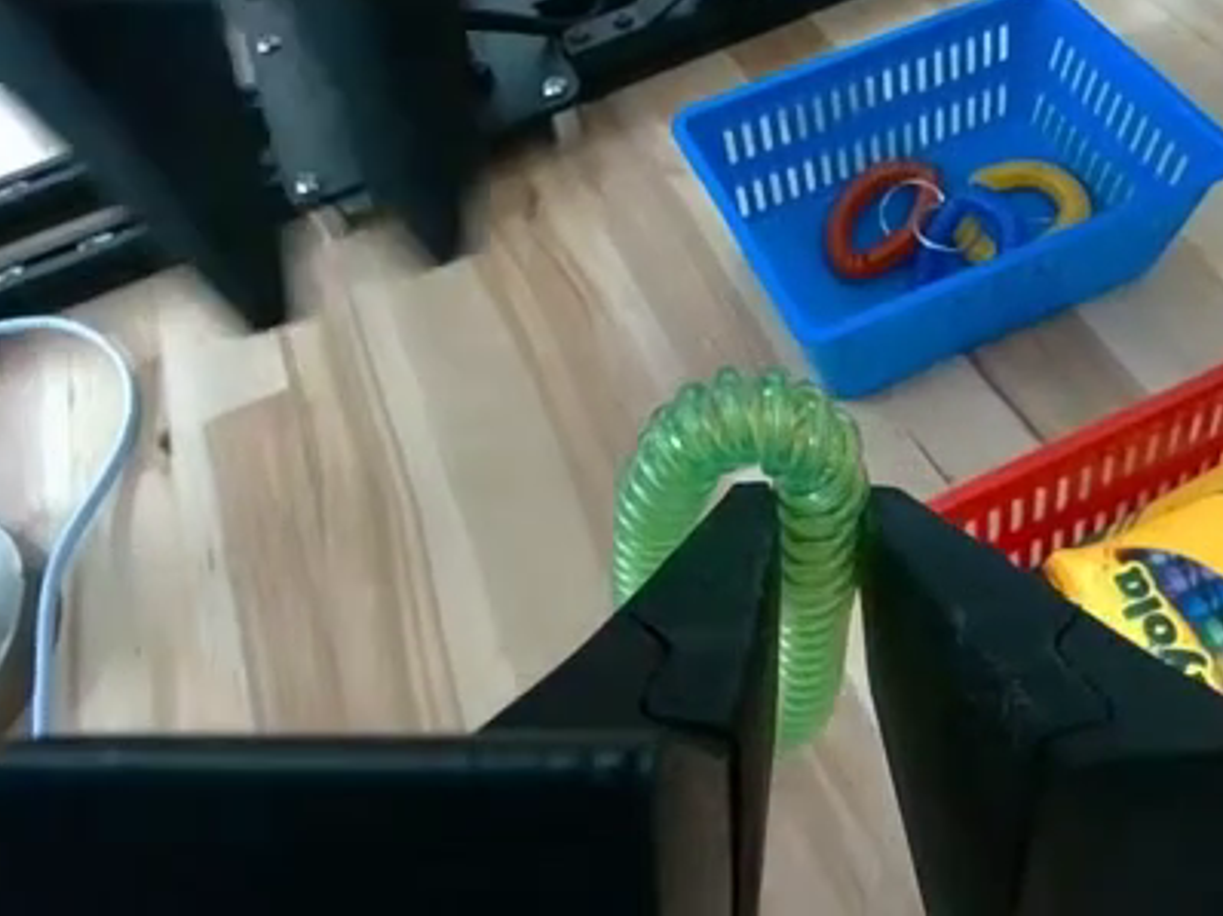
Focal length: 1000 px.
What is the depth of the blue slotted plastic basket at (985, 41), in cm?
36.8
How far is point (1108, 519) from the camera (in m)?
0.279
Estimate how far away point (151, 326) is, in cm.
39.4
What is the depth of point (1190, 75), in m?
0.413
